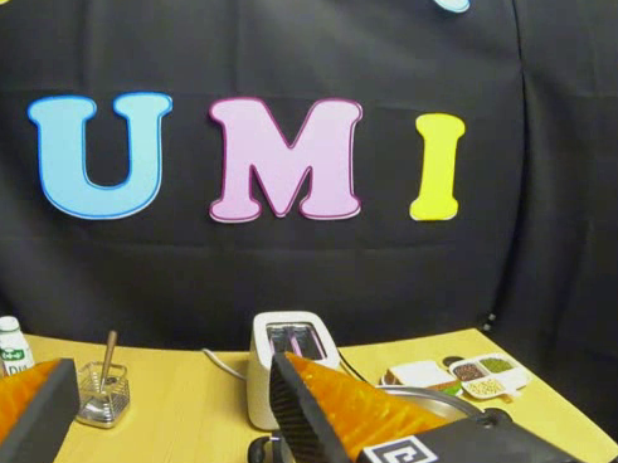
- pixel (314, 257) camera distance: 0.95m.
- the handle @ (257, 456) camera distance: 0.45m.
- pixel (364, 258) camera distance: 0.99m.
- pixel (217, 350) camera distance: 0.92m.
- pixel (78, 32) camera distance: 0.71m.
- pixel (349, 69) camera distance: 0.91m.
